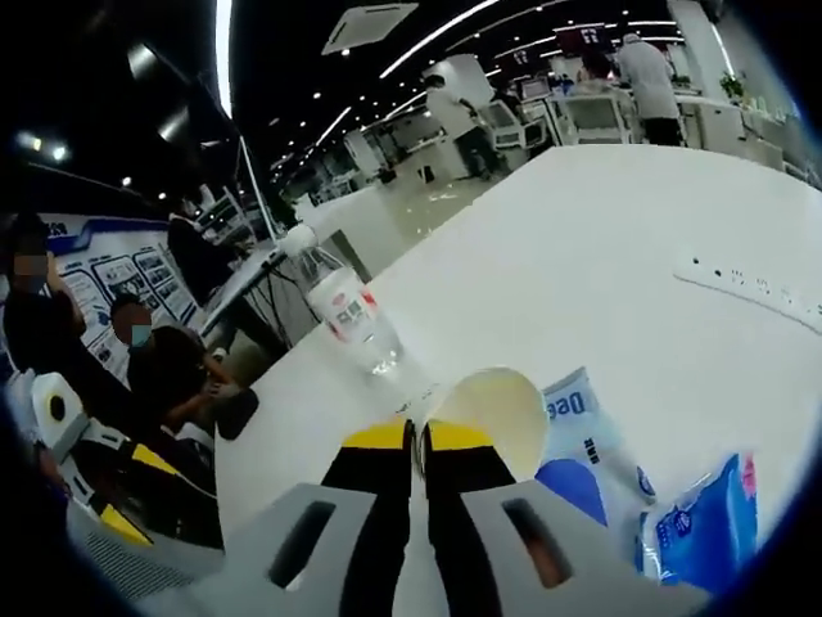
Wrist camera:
Query: Wider than 3 centimetres? I mean the bottle at 341,298. Return JSON.
Result: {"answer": true}
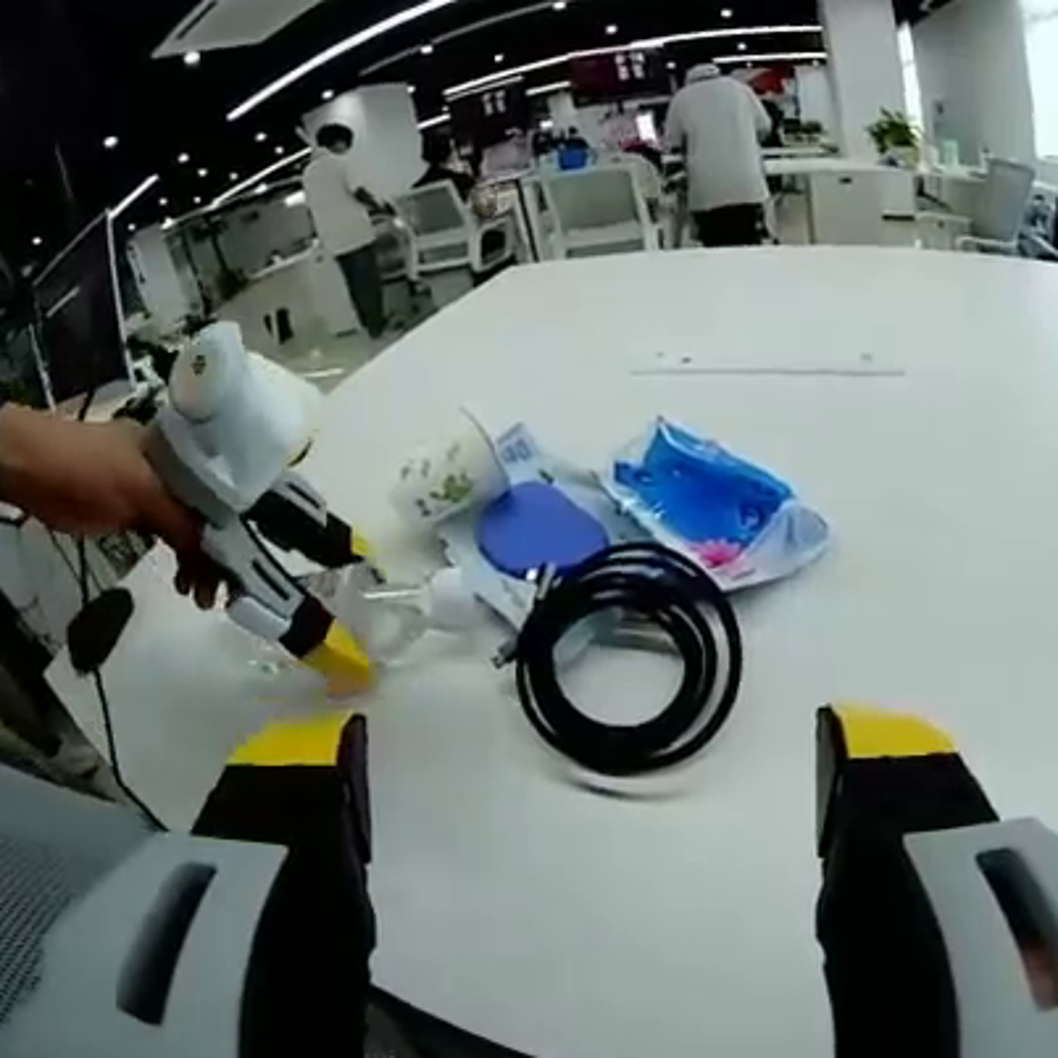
Query: Wider than 3 centimetres? I mean the cup at 453,477. Return JSON.
Result: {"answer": true}
